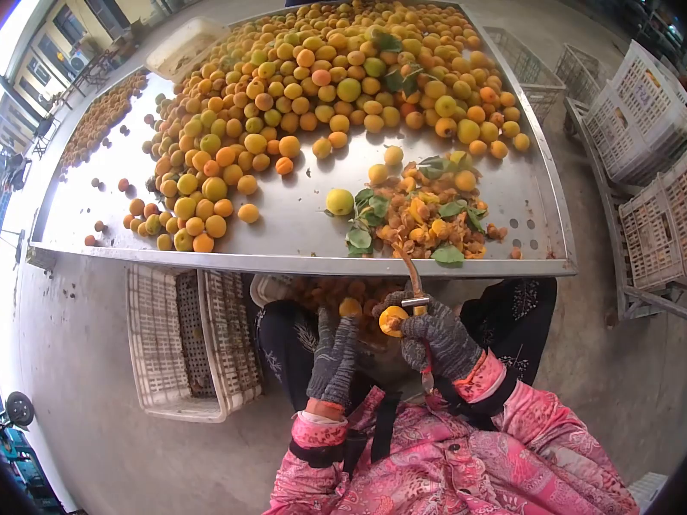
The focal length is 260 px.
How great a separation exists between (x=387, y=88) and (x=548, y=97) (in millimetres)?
803

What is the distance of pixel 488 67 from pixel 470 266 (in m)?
0.521

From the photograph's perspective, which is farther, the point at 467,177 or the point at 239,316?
the point at 239,316

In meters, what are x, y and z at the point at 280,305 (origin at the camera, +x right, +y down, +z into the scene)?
(-0.109, 0.084, 0.442)

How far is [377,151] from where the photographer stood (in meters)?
0.481

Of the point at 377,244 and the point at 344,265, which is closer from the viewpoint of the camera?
the point at 344,265

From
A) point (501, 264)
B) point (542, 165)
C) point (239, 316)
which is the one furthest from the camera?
point (239, 316)

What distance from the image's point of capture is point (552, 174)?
361mm

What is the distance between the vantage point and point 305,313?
0.452 m

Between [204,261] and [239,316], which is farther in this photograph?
[239,316]

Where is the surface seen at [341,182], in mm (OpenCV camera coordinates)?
(-3, -140, 478)

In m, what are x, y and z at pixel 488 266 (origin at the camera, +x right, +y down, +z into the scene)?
(0.217, 0.015, 0.352)

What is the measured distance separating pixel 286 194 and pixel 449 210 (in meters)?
0.299

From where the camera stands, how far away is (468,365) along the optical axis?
0.284 metres

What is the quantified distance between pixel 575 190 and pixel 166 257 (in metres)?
1.306

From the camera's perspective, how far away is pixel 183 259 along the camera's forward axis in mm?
423

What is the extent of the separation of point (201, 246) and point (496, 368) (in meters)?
0.515

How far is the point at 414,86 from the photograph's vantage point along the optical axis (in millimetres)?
425

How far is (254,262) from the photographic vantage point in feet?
1.290

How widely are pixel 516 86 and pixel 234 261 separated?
0.705 meters

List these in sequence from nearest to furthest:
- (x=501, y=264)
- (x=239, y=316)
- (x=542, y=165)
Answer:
(x=501, y=264) < (x=542, y=165) < (x=239, y=316)

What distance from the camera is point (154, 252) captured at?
42.8cm

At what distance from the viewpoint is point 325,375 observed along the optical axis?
12.33 inches
